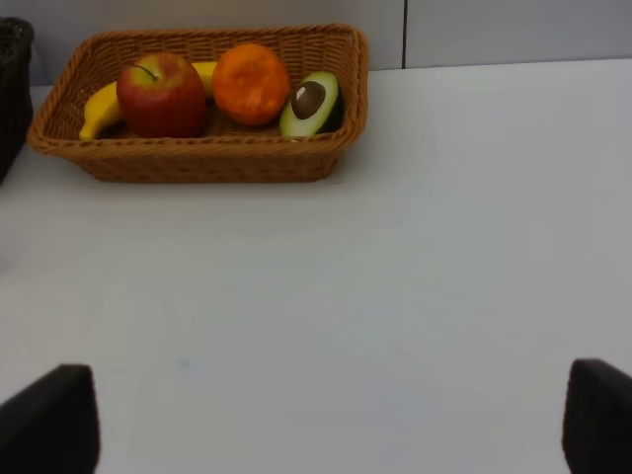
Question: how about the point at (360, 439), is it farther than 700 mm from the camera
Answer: No.

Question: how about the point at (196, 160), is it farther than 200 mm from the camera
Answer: Yes.

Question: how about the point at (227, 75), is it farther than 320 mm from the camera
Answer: Yes.

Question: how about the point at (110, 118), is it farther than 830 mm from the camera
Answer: No.

